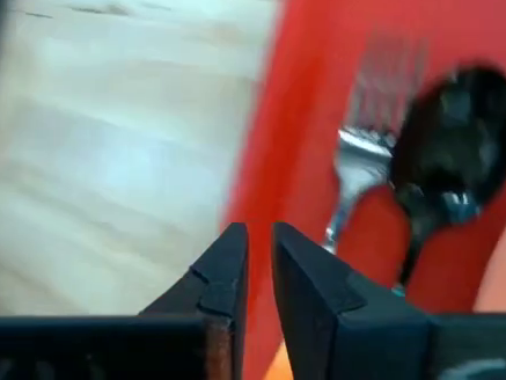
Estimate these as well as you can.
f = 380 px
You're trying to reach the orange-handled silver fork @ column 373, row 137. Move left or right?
right
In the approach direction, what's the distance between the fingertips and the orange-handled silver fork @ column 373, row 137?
approx. 6.9 centimetres
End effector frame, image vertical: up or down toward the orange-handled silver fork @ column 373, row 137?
up
